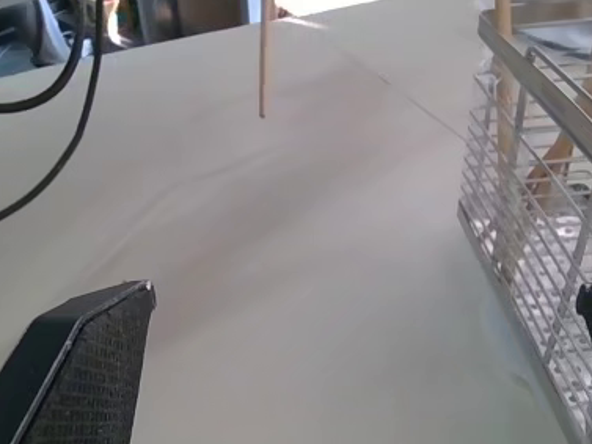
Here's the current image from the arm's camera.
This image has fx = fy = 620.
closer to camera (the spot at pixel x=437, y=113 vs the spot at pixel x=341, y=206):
spot at pixel x=341, y=206
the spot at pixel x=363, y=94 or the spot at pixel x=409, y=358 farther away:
spot at pixel x=363, y=94
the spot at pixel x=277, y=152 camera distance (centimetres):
50
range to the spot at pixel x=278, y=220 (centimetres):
43
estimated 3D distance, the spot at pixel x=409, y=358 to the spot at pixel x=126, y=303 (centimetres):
25
